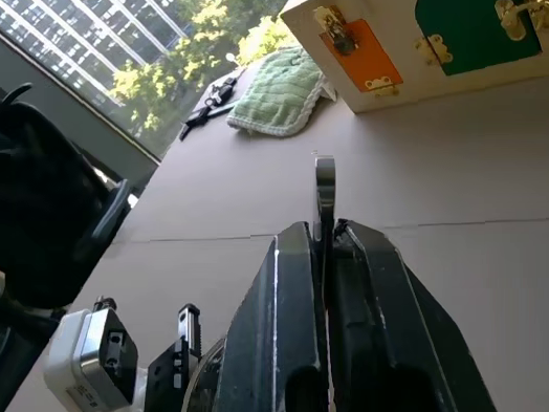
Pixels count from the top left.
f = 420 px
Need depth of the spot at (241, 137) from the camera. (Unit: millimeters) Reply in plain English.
The spot at (241, 137) is at a depth of 589 mm.
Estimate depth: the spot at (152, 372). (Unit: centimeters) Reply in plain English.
Along the camera's viewing axis, the spot at (152, 372) is 24.5 cm out.
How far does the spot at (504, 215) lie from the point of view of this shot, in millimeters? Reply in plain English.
The depth of the spot at (504, 215) is 256 mm.
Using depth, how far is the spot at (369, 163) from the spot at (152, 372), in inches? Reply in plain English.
Taking depth into account, the spot at (369, 163) and the spot at (152, 372) are 9.6 in apart.
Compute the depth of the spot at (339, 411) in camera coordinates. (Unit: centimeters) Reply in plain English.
The camera sees the spot at (339, 411) at a depth of 6.3 cm.
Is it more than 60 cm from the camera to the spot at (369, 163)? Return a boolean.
False
